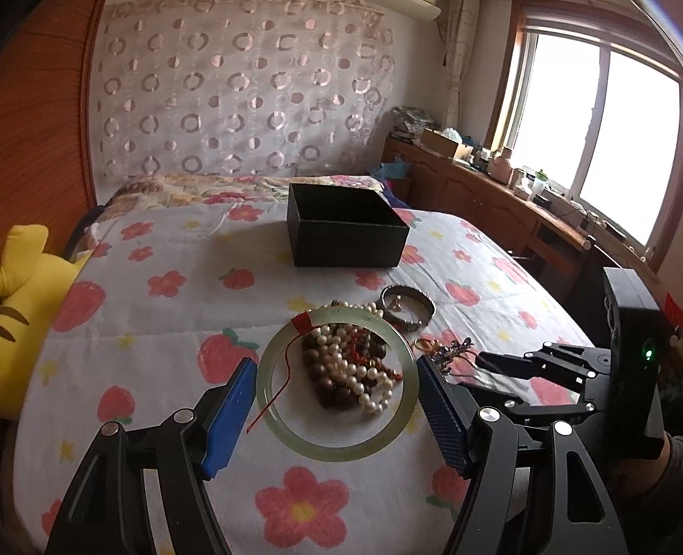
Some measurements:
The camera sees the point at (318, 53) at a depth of 153.3 cm.
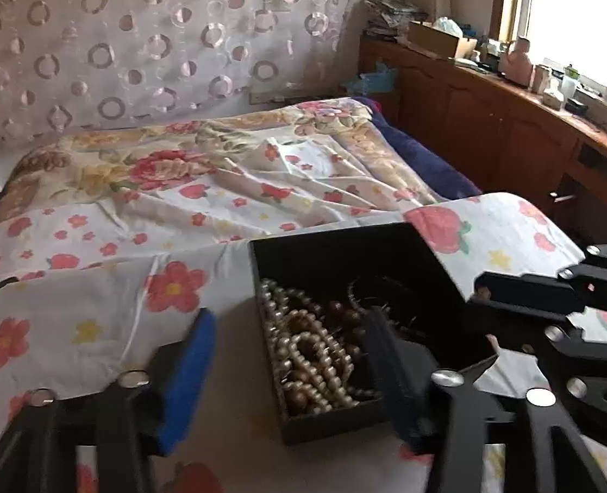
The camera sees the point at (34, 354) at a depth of 19.5 cm.
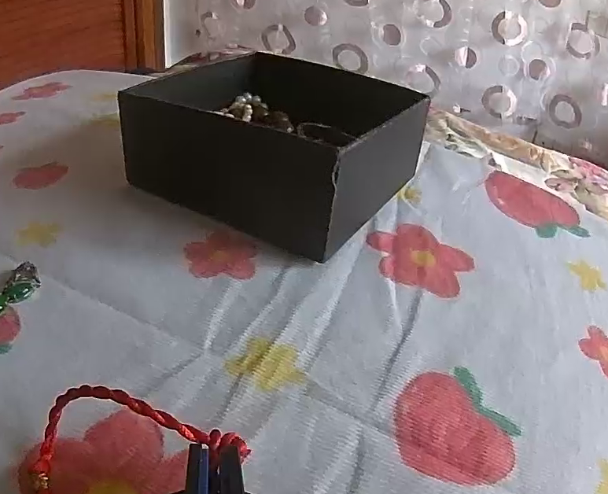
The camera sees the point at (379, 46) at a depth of 194.6 cm.
